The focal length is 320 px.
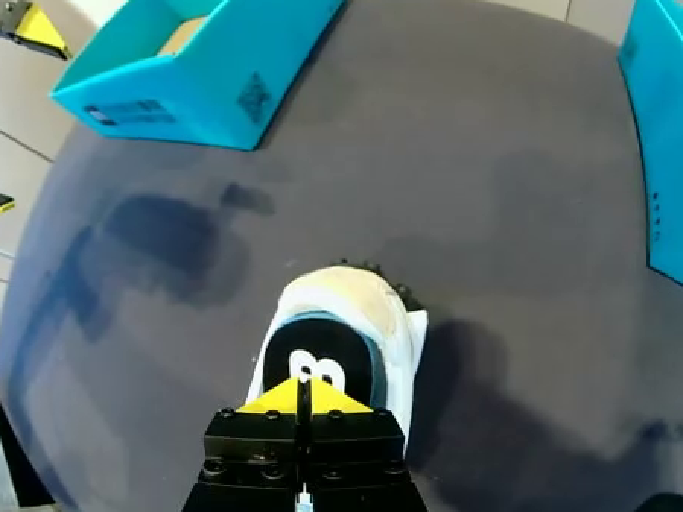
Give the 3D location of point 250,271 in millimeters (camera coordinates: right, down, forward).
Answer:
(-81, 13, 276)

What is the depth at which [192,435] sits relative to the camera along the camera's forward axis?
244 mm

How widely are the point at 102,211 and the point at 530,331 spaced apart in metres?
0.521

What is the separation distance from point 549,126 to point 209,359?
39.3cm

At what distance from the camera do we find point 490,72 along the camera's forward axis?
278mm

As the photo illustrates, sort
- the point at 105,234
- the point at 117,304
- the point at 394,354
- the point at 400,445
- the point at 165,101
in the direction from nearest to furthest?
the point at 400,445 < the point at 394,354 < the point at 165,101 < the point at 117,304 < the point at 105,234

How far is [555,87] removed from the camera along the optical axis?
256mm

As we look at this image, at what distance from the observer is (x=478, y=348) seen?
21.6 cm

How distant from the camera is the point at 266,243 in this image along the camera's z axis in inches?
11.03

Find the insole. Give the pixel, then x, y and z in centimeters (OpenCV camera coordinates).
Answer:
[320,350], at (-0.9, 4.4, 14.4)

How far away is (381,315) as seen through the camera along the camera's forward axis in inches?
5.43

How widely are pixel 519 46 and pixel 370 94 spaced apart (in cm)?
20.7

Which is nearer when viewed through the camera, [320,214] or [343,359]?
[343,359]

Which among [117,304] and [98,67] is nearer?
[117,304]

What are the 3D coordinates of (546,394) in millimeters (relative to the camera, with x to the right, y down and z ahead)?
(161, 103, 192)

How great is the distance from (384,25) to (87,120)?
46.5 centimetres

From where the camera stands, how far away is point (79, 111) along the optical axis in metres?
0.328

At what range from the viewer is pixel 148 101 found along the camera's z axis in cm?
25.8
